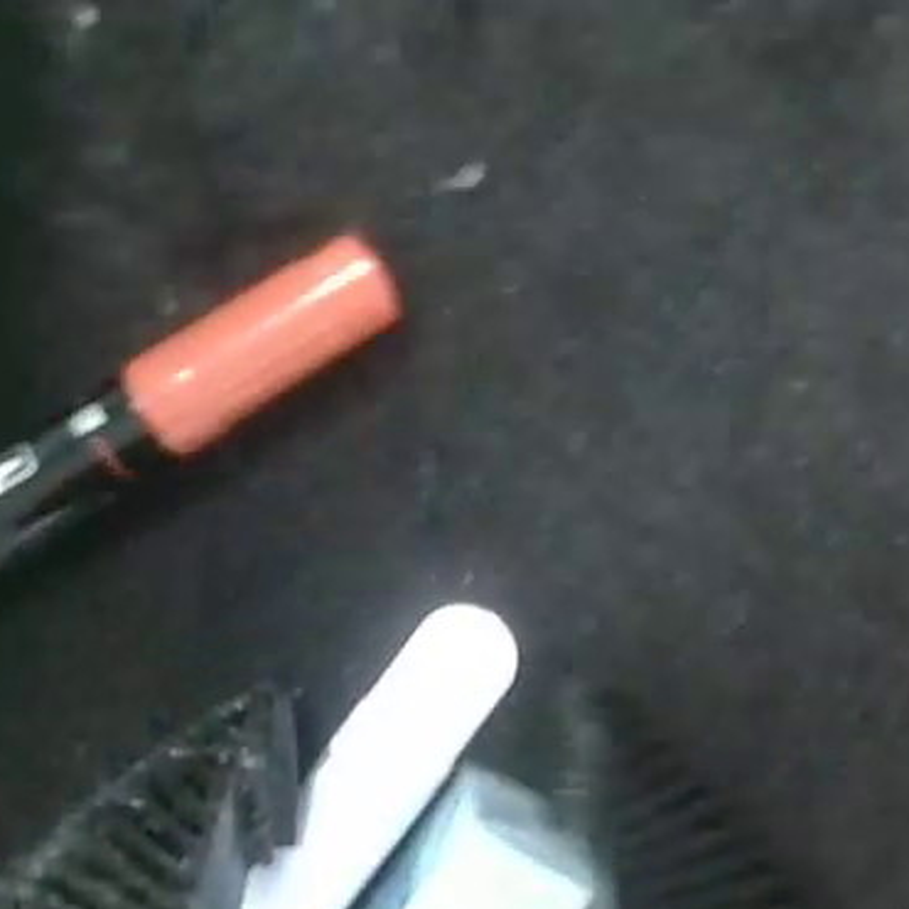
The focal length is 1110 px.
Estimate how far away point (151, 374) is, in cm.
10.7
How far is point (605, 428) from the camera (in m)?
0.12
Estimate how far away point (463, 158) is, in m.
0.11
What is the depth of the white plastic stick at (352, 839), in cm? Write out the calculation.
Physical span ≈ 1.1 cm
Edge pixels: (301, 802), (382, 862)
Span in the image = √((382 − 301)² + (862 − 802)²) = 101 px
Distance from the camera = focal length × physical span ÷ span in the image = 1110 × 1.1 ÷ 101 = 12.1 cm
